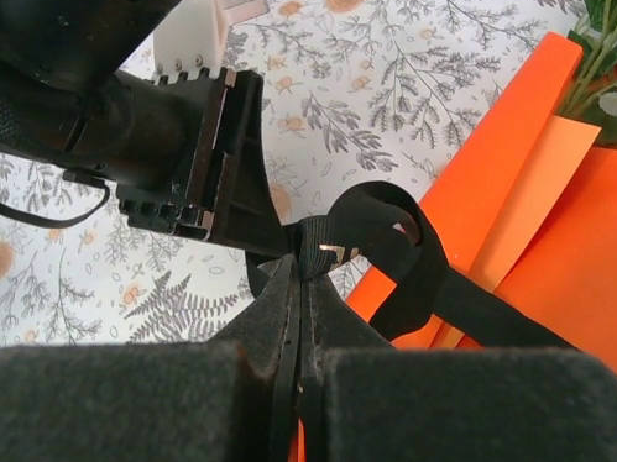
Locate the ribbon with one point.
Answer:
(406,271)

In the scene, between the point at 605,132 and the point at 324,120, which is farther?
the point at 324,120

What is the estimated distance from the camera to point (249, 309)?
102 mm

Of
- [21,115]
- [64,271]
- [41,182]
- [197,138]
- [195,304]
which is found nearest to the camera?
[21,115]

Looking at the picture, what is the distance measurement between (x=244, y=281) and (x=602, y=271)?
0.730 ft

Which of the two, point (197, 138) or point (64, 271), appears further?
point (64, 271)

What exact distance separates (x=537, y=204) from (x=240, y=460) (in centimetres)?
24.6

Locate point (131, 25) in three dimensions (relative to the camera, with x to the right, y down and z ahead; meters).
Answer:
(-0.062, -0.072, 0.166)

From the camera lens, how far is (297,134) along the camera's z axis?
15.32 inches

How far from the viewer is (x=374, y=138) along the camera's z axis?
0.362 meters

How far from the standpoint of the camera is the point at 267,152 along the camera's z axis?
391mm

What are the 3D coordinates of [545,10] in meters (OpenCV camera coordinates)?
(0.180, -0.168, 0.358)

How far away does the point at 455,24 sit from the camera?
0.381m

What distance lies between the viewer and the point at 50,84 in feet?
0.593

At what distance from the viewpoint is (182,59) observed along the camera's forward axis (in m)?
0.258

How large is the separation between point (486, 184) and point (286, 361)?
0.218m

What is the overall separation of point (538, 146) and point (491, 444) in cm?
26.4

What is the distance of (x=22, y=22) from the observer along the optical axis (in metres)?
0.158
